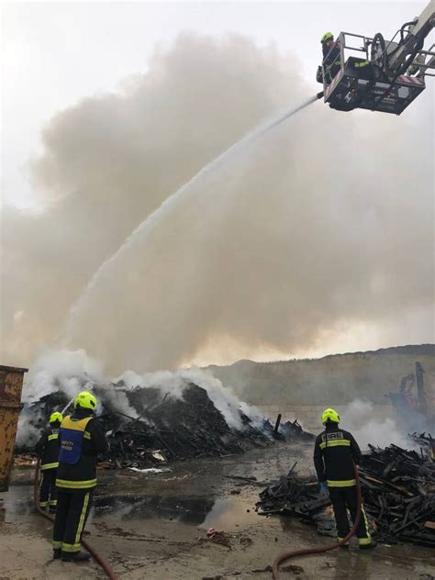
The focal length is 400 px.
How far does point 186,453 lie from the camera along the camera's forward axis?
13.5 metres

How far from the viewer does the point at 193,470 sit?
11.4 metres

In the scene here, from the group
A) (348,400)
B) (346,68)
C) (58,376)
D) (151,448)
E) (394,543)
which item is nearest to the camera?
(394,543)

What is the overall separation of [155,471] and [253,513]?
4716 millimetres

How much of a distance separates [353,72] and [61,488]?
1068 centimetres

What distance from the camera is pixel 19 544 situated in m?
4.87

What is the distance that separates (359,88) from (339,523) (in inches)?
388

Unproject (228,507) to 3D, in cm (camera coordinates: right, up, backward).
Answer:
(19, -395, -733)

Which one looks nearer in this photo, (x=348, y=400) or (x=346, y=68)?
(x=346, y=68)

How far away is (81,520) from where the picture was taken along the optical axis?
4359 mm

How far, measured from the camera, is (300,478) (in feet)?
29.6

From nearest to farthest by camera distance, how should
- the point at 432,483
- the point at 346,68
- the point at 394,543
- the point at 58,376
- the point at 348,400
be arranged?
the point at 394,543, the point at 432,483, the point at 346,68, the point at 58,376, the point at 348,400

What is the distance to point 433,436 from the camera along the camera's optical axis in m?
20.4

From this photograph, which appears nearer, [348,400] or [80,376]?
[80,376]

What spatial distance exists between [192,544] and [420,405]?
20857mm

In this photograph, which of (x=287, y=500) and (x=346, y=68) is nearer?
(x=287, y=500)

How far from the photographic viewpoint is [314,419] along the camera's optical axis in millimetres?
38750

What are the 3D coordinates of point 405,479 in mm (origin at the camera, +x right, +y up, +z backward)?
(3244, -3275, -6984)

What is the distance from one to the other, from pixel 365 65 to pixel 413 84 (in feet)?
4.60

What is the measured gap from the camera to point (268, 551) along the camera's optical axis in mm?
5047

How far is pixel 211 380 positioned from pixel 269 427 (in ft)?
12.1

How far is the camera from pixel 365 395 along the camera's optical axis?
2076 inches

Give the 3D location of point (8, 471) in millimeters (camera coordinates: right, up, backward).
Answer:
(-2965, -2574, -5738)
